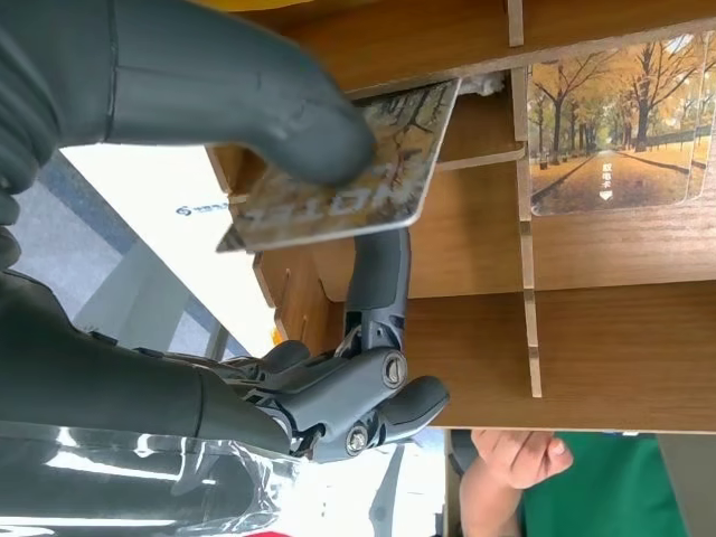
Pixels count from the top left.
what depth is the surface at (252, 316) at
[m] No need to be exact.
about 0.45 m
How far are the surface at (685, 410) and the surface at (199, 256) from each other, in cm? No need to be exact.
about 32 cm
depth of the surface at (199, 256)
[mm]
about 374 mm
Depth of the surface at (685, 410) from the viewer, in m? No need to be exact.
about 0.20 m
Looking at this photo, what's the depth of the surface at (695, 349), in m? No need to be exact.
about 0.21 m
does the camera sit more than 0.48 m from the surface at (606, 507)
yep
